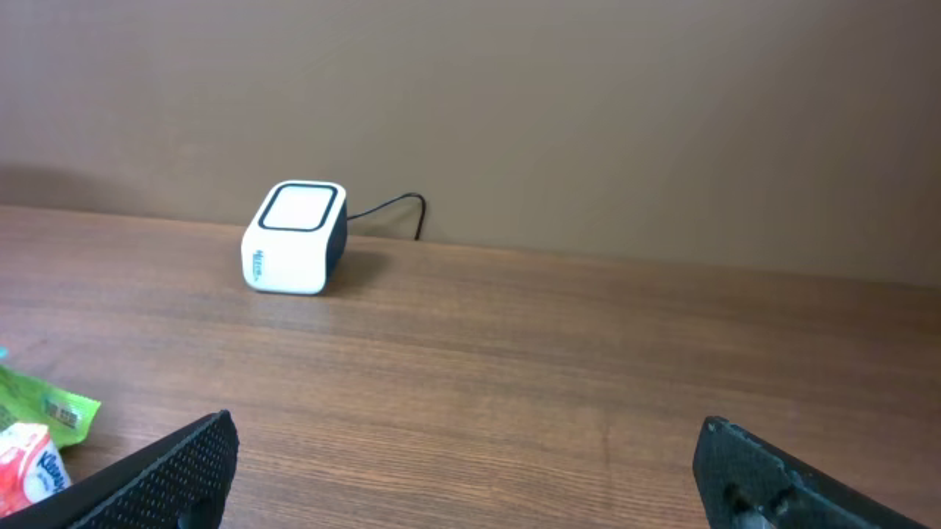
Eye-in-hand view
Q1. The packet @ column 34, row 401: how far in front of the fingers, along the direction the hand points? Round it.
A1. 17 cm.

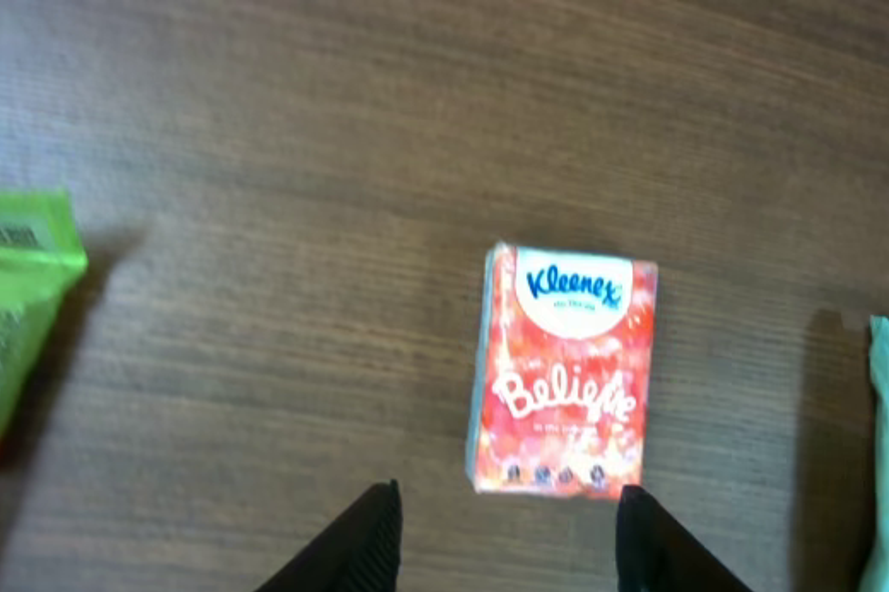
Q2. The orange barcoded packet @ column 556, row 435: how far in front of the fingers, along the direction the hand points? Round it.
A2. 6 cm.

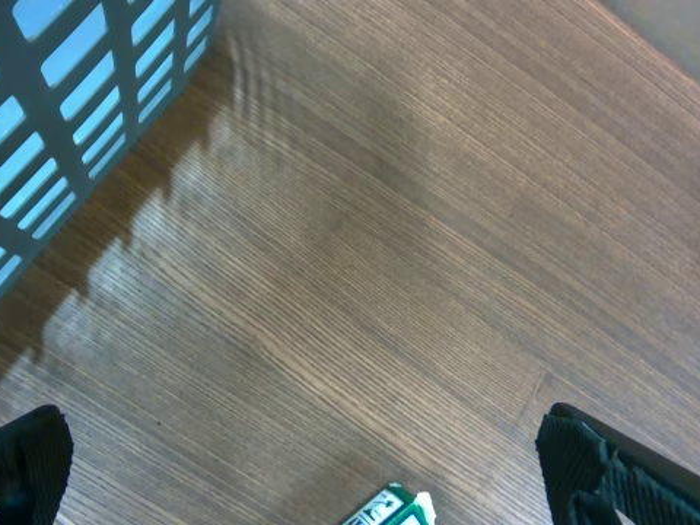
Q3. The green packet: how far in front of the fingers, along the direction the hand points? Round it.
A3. 9 cm.

